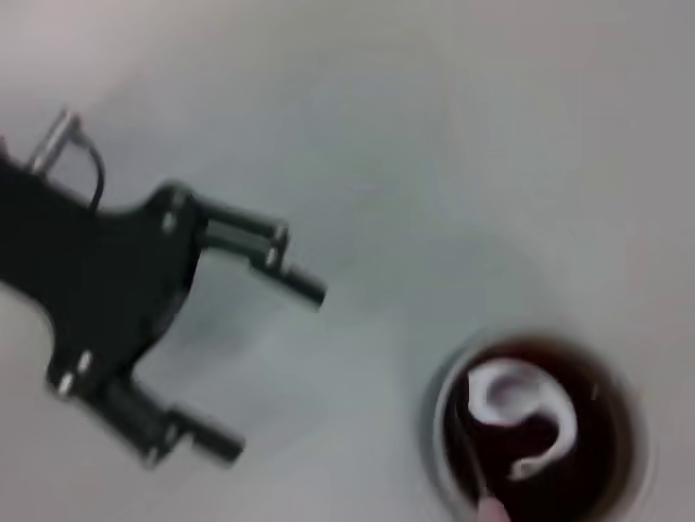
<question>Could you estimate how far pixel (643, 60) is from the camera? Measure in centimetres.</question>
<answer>36.6 centimetres</answer>
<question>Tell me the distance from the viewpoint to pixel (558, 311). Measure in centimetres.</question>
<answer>33.6 centimetres</answer>
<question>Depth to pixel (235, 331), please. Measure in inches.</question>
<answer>13.9 inches</answer>
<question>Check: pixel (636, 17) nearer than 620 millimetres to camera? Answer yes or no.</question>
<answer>yes</answer>
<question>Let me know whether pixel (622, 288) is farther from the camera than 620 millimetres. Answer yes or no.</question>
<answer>no</answer>
